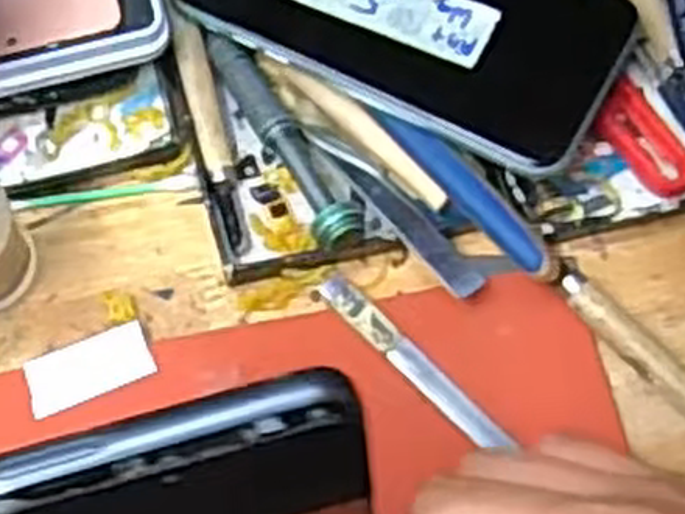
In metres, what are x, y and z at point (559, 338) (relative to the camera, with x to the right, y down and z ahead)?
(0.069, 0.026, 0.387)

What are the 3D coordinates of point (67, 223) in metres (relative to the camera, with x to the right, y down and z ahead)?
(-0.094, -0.011, 0.396)

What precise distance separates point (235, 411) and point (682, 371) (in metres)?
0.20

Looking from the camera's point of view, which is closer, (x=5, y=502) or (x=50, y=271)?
(x=5, y=502)

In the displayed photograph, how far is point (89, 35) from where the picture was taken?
0.37 m

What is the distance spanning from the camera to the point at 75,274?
0.39 m

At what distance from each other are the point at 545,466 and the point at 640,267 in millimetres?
106

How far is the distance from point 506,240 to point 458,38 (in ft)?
0.23

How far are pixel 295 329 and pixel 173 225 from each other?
0.183 feet

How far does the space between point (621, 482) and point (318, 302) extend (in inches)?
4.68

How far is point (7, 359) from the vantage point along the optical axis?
0.38m

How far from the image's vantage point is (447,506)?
0.977 ft

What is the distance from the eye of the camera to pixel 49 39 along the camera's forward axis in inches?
14.50

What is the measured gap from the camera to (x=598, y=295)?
383 mm

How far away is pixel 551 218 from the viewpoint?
39.5 cm

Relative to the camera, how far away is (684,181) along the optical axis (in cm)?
40.8

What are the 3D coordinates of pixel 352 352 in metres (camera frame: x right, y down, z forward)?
(0.003, 0.030, 0.377)

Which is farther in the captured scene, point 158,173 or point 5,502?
point 158,173

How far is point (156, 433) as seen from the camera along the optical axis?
21.7 centimetres

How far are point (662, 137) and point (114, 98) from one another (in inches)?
7.51
